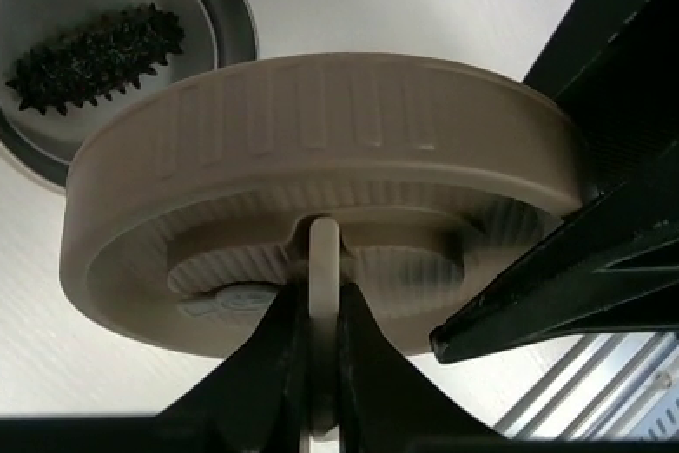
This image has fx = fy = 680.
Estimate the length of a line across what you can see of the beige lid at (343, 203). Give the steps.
True size ≈ 8.9 cm
Opposite edges: (66, 210), (584, 197)
Size in the image = √((584 - 66)² + (210 - 197)²) = 518 px
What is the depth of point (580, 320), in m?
0.137
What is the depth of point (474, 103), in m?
0.107
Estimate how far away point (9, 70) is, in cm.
27.9
